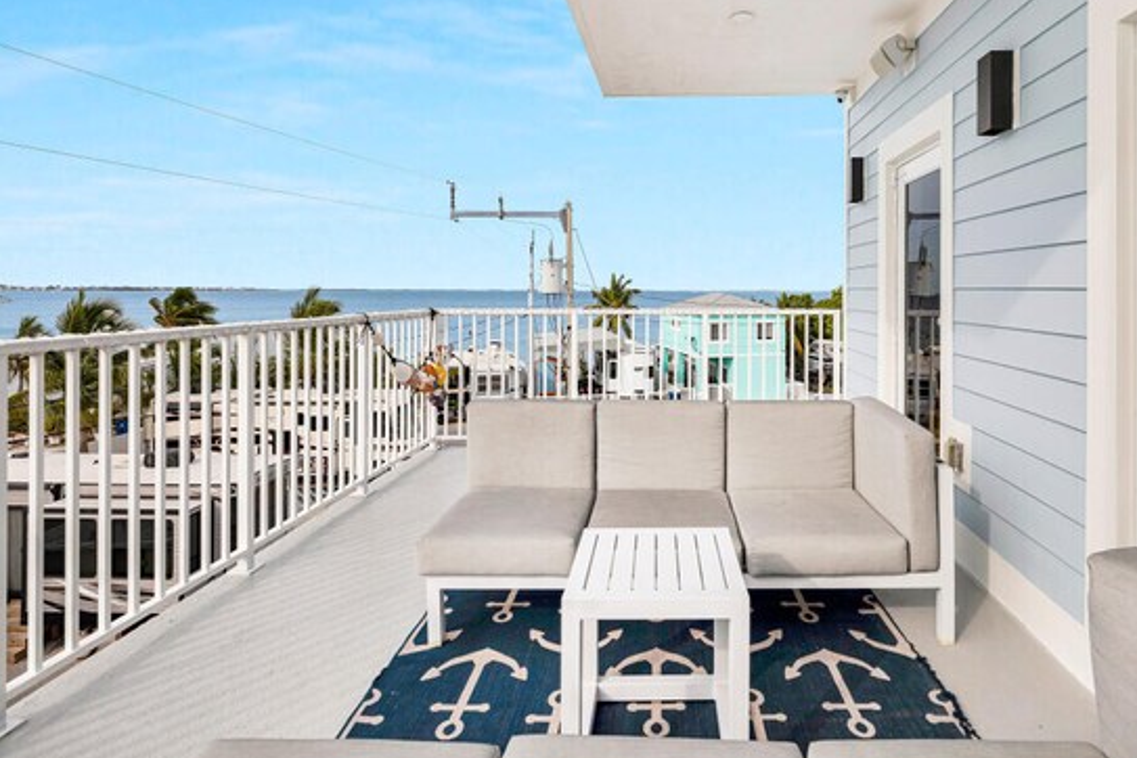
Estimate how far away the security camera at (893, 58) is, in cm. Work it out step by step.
Edges: (869, 59), (913, 59)
Physical size ≈ 23.3 cm
Apparent size = 913 - 869 = 44 px
Focal length ≈ 690 px
Depth = focal length · physical size / apparent size = 690 · 23.3 / 44 = 365.4 cm
